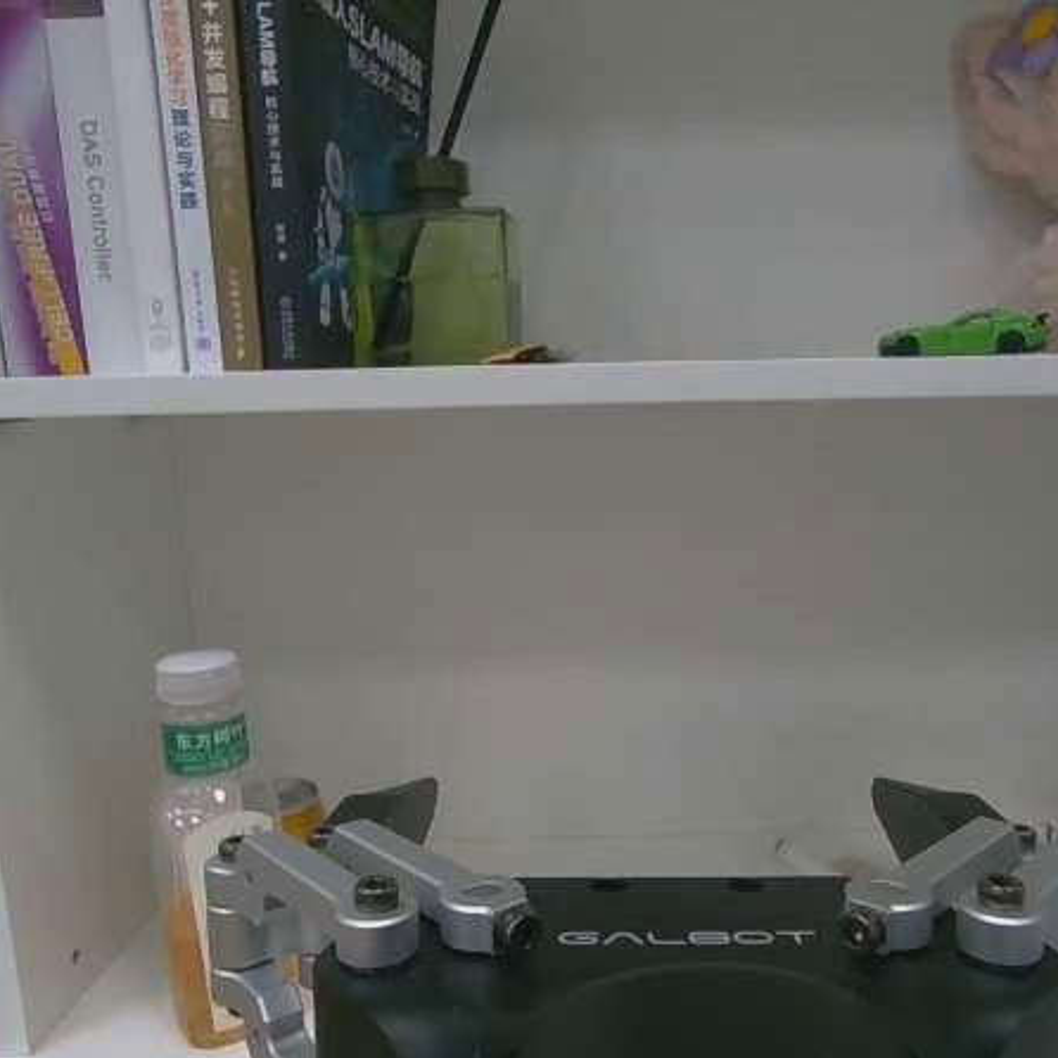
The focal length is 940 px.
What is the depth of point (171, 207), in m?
0.452
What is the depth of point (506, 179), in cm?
62.7
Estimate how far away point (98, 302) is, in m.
0.465
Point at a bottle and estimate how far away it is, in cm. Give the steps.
Pixel: (432, 262)
Endpoints: (354, 260), (513, 260)
Apparent size = 513 - 354 = 159 px
Real size ~ 8.9 cm
Depth = focal length * real size / apparent size = 940 * 8.9 / 159 = 52.6 cm
